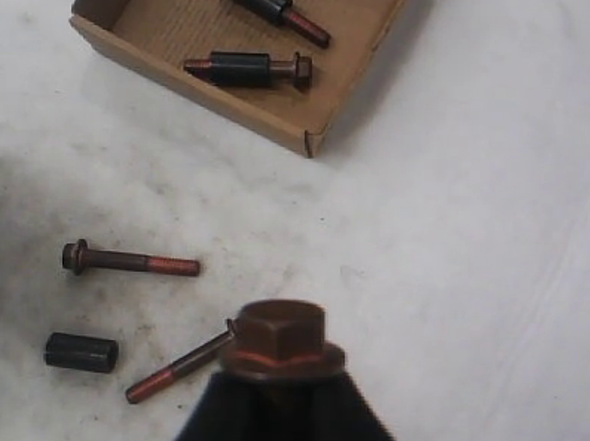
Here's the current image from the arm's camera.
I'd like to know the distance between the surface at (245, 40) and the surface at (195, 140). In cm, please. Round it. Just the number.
7

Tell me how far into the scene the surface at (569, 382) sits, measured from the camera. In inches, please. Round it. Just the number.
15

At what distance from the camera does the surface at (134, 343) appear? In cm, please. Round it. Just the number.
40

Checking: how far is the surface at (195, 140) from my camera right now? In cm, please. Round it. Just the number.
42

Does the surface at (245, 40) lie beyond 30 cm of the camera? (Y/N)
Y.

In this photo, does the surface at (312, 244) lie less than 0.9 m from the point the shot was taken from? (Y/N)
Y.

